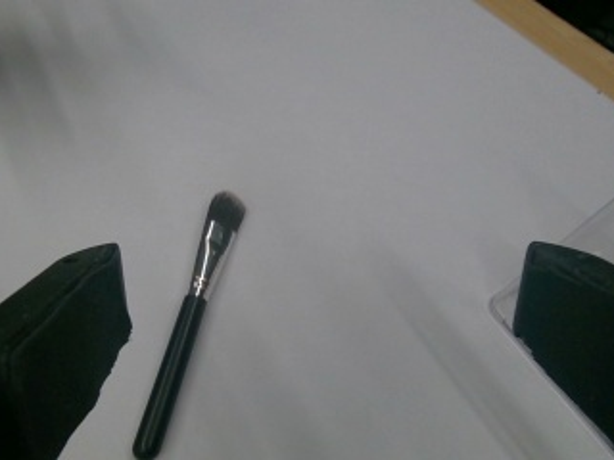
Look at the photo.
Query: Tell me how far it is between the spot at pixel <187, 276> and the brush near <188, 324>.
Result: 3.3 cm
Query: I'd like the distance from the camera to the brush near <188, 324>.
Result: 19.8 cm
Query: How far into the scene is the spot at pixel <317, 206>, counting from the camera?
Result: 26.0 cm
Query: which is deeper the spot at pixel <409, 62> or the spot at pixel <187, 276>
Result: the spot at pixel <409, 62>
